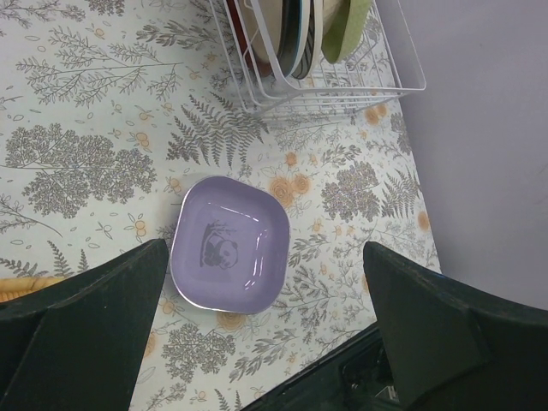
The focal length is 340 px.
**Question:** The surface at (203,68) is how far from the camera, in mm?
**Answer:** 423 millimetres.

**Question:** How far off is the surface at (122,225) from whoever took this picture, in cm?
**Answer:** 33.8 centimetres.

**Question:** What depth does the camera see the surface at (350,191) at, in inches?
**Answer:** I'd estimate 21.9 inches.

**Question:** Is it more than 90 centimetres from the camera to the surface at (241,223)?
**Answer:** no

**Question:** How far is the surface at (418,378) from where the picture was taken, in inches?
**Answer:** 3.8 inches, roughly.

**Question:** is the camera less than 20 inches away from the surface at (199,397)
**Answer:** yes

